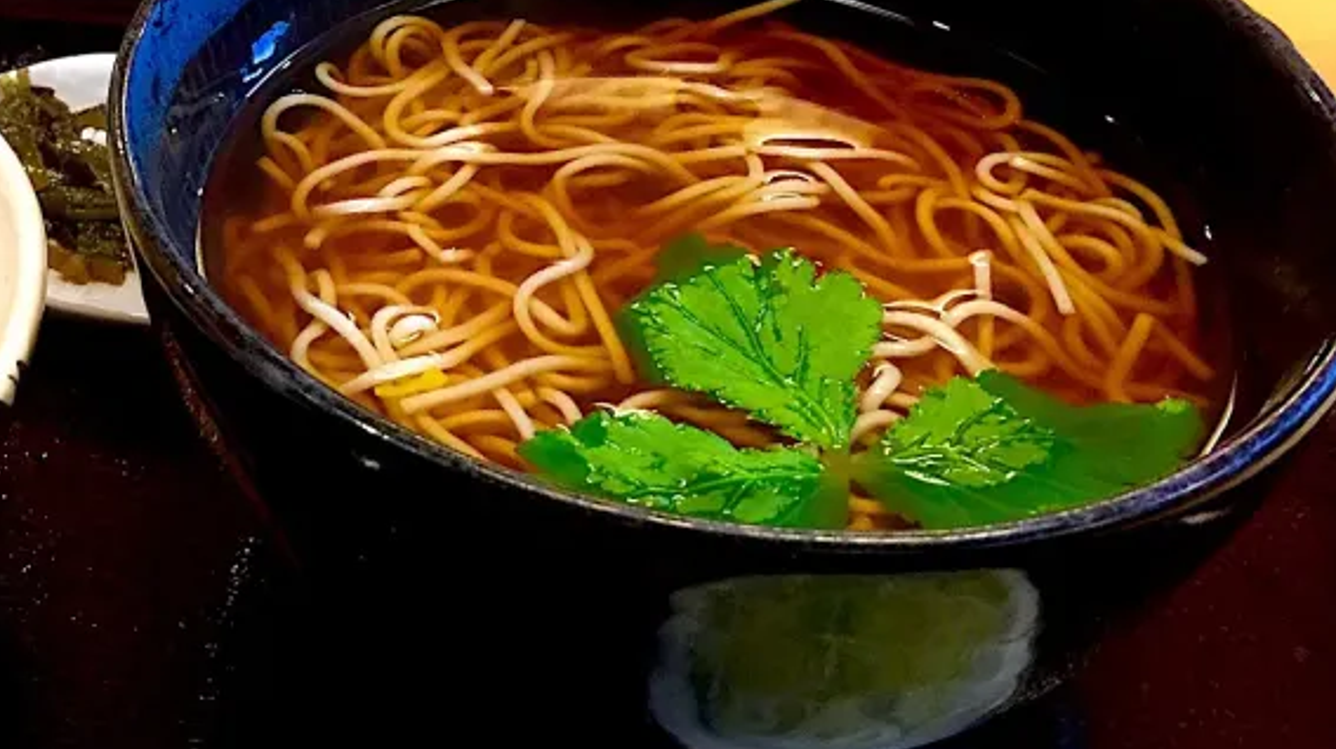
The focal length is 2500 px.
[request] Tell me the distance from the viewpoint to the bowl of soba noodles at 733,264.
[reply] 14.8in
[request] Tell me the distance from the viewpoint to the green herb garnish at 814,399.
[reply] 13.9in
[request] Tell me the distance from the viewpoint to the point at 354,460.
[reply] 11.6in
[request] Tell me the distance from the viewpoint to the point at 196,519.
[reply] 15.4in
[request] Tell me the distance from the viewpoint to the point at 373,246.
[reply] 15.5in
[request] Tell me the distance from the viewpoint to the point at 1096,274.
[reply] 15.1in
